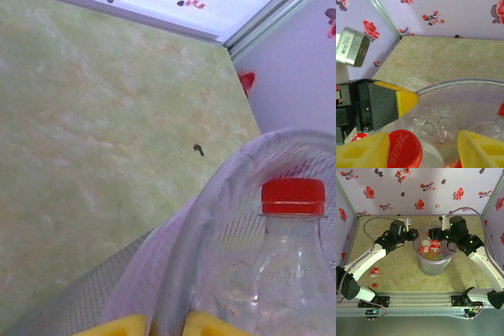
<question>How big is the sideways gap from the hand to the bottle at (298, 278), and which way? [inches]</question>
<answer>right: 2.6</answer>
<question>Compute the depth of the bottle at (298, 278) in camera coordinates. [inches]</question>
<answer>7.2</answer>
